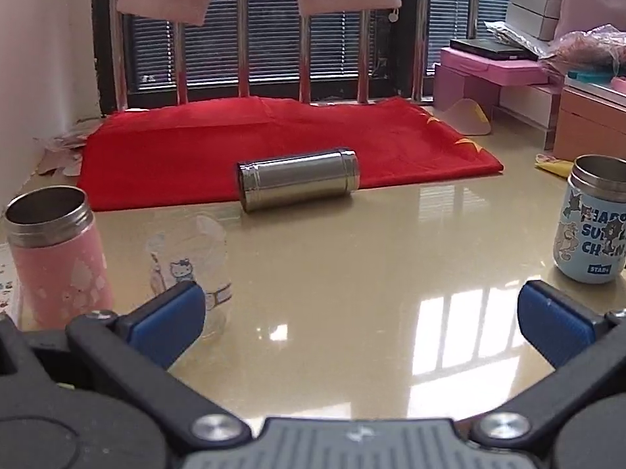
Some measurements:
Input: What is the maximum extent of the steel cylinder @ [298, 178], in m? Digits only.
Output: 0.151
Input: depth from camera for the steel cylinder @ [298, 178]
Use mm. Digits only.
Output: 588
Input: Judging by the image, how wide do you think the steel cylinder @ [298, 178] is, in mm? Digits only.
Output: 55
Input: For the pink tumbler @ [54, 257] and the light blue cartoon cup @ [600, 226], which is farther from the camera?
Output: light blue cartoon cup
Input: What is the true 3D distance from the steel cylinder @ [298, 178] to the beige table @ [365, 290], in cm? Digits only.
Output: 18.7
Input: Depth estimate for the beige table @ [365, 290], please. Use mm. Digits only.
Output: 451
